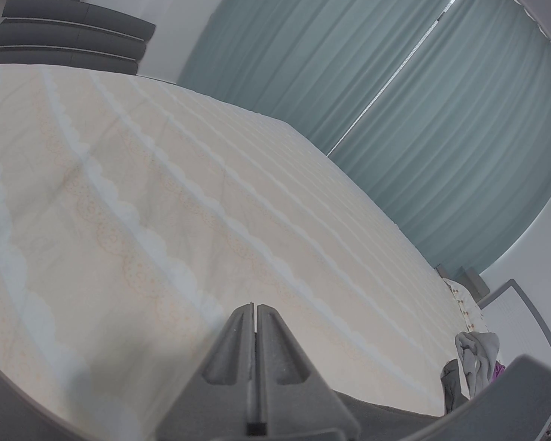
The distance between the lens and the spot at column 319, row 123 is 1325 mm.
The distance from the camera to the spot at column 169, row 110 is 260 mm.
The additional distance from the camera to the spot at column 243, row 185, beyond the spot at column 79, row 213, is 155 mm.
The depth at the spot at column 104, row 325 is 66 mm.
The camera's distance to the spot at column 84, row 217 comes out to 87 mm.
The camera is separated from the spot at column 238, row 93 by 1461 mm.
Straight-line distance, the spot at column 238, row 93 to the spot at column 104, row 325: 1822 mm.
